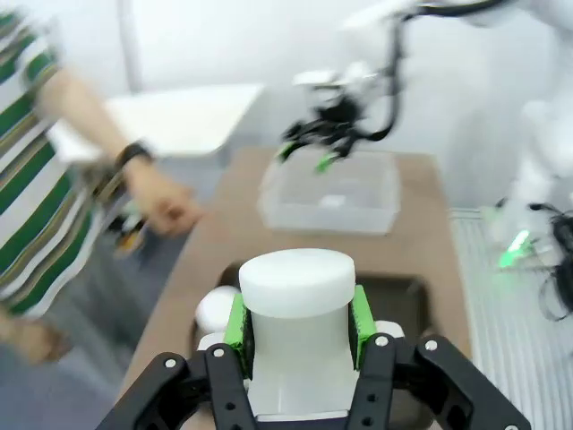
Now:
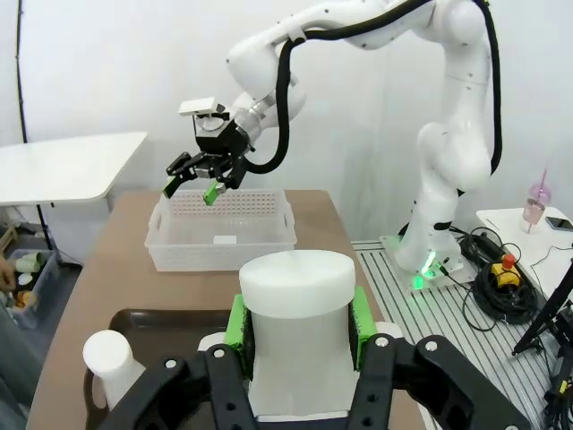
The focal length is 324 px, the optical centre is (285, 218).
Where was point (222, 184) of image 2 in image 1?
[334, 154]
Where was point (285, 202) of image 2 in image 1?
[391, 170]
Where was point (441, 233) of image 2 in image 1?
[534, 213]
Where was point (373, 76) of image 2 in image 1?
[483, 41]
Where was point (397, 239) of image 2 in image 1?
[494, 211]
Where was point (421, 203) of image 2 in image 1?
[519, 181]
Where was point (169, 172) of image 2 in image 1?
[284, 138]
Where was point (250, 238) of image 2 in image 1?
[356, 201]
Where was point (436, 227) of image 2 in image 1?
[530, 206]
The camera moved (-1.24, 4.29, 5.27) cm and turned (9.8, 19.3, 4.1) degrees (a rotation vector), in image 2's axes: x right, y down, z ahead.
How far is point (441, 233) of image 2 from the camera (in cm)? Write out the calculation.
In image 1: (534, 213)
Lens distortion: too large to triangulate
Depth ≈ 77.6 cm
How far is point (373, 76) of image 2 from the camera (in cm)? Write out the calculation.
In image 1: (483, 41)
Lens distortion: too large to triangulate
Depth ≈ 129.0 cm
